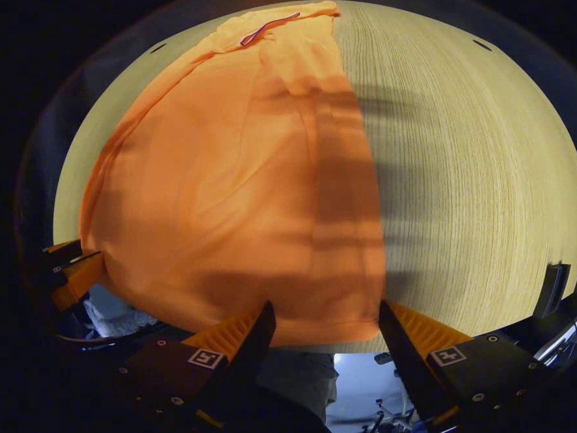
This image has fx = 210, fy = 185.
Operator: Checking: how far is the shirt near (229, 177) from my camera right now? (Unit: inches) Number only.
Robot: 5.6
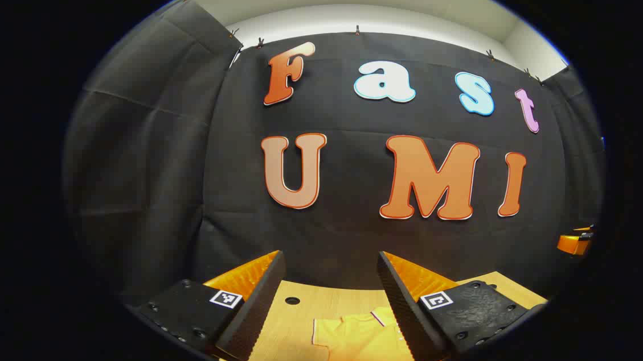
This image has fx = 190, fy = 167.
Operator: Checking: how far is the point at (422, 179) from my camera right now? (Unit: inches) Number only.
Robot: 21.5
